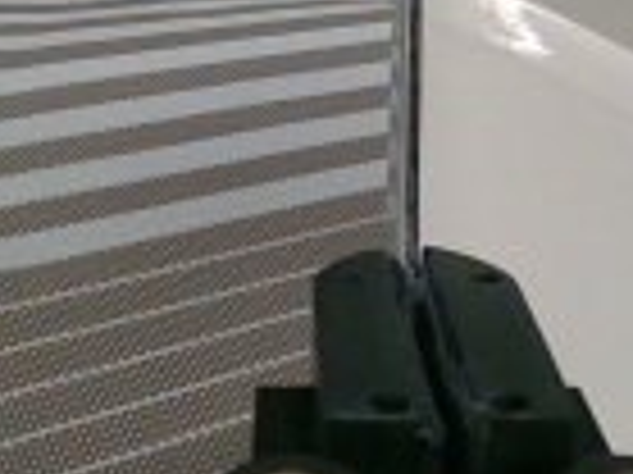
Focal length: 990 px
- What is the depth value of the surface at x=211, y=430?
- I'd say 9.6 in.
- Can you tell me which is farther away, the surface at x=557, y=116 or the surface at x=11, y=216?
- The surface at x=11, y=216, I'd say.
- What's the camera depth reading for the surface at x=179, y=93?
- I'd say 12.9 in.
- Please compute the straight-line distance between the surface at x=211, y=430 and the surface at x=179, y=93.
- Approximately 5.1 in.
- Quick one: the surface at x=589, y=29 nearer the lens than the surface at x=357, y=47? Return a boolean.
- true
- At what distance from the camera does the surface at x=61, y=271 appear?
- Roughly 10.4 in from the viewpoint.
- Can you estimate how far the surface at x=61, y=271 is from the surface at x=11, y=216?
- About 0.9 in apart.
